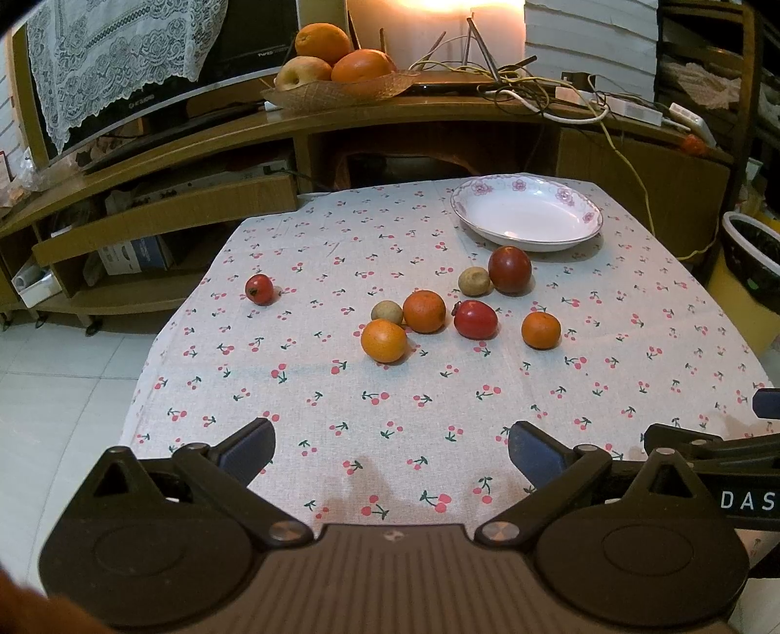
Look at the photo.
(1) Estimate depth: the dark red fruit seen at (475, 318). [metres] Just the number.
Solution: 0.275
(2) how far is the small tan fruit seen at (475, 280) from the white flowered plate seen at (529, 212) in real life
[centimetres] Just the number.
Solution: 18.0
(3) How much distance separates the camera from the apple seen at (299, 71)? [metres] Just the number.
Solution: 0.384
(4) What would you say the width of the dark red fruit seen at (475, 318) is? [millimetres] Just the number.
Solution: 35
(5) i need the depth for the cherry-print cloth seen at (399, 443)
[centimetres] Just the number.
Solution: 22.4
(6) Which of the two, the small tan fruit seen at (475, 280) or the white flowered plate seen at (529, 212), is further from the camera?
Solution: white flowered plate
